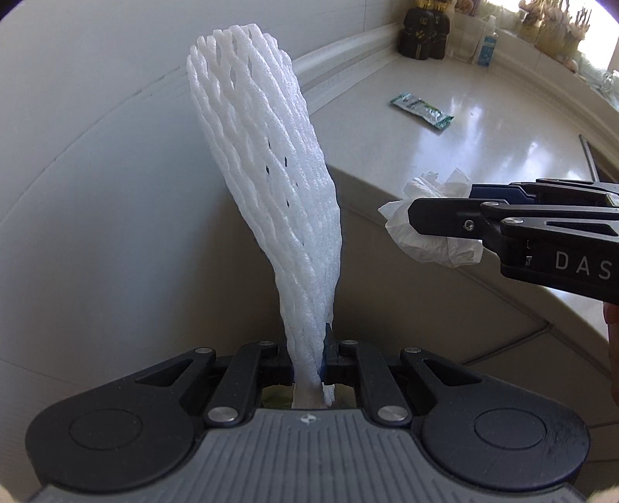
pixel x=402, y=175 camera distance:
0.257m
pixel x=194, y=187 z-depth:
0.260m
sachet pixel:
x=422, y=109
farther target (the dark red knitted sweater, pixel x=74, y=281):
Not found
